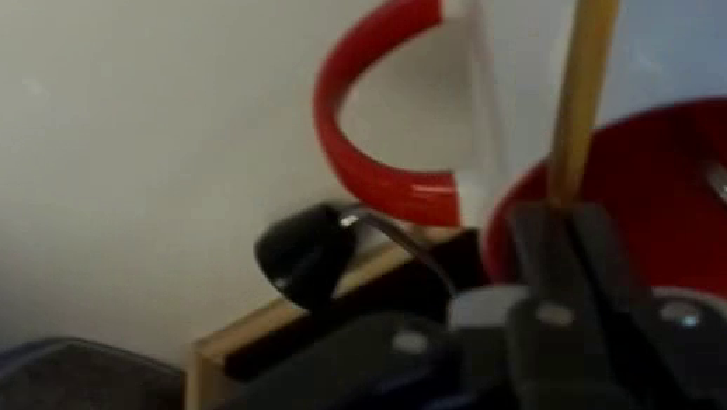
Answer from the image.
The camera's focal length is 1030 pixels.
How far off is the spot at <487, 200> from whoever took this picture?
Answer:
roughly 245 mm
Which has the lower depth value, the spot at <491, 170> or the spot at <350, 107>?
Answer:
the spot at <491, 170>
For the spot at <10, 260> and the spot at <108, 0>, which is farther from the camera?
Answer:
the spot at <10, 260>
